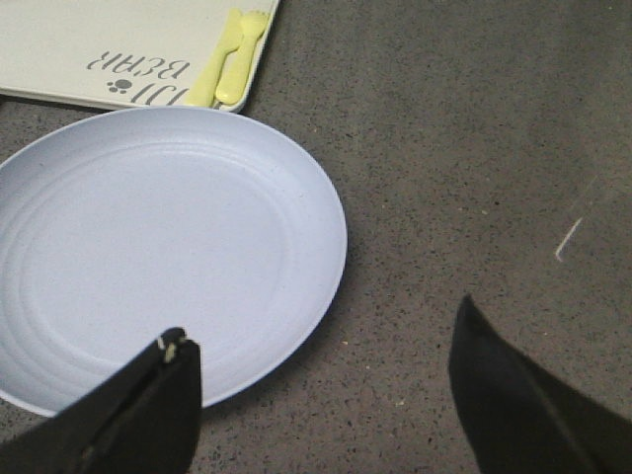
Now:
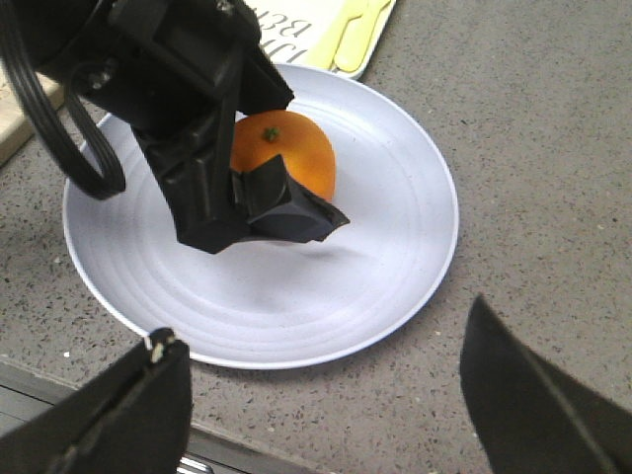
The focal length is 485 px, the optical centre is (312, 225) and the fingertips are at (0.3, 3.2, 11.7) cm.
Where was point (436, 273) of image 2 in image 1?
[331, 286]
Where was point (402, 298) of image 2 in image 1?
[305, 316]
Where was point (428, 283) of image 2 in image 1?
[325, 297]
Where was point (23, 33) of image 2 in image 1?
out of view
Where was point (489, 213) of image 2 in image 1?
[381, 218]
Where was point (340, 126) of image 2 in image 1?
[228, 159]
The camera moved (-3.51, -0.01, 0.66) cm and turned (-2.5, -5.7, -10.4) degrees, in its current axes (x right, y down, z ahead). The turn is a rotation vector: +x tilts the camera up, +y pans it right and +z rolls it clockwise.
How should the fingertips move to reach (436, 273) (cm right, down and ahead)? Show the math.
Match in image 1: (331, 286)
Lens distortion: small
Without the rotation = (331, 286) rotated by (2.5, 5.7, 10.4) degrees = (370, 272)
Shift in x = 370 - 436 = -66 px
Pixels from centre = 370 - 312 = 58 px
Depth = (focal length · move right - pixels from centre · move ahead) / shift = (485 · (-3.51) - 58 · 0.66) / (-66) = (-1702.35 - 38.28) / (-66) = -1740.63 / (-66) = 26.4 cm
Right of the camera = (x - centre x) · depth / focal length = (436 - 312) · 26.4 / 485 = 6.7 cm
Down from the camera = (y - centre y) · depth / focal length = (273 - 225) · 26.4 / 485 = 2.6 cm
Offset = (right, down, depth) - fingertips = (6.7, 2.6, 26.4) - (0.3, 3.2, 11.7) = (6.4, -0.6, 14.7) cm
Would the fingertips close on that exact spot? no
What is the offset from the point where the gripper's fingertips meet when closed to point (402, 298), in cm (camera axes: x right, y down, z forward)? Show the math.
Match in image 1: (305, 316)
Lens distortion: small
Without the rotation = (305, 316) rotated by (2.5, 5.7, 10.4) degrees = (339, 296)
Shift in x = 339 - 402 = -63 px
Pixels from centre = 339 - 312 = 27 px
Depth = (focal length · move right - pixels from centre · move ahead) / shift = (485 · (-3.51) - 27 · 0.66) / (-63) = (-1702.35 - 17.82) / (-63) = -1720.17 / (-63) = 27.3 cm
Right of the camera = (x - centre x) · depth / focal length = (402 - 312) · 27.3 / 485 = 5.1 cm
Down from the camera = (y - centre y) · depth / focal length = (298 - 225) · 27.3 / 485 = 4.1 cm
Offset = (right, down, depth) - fingertips = (5.1, 4.1, 27.3) - (0.3, 3.2, 11.7) = (4.8, 0.9, 15.6) cm
Would the fingertips close on that exact spot? no
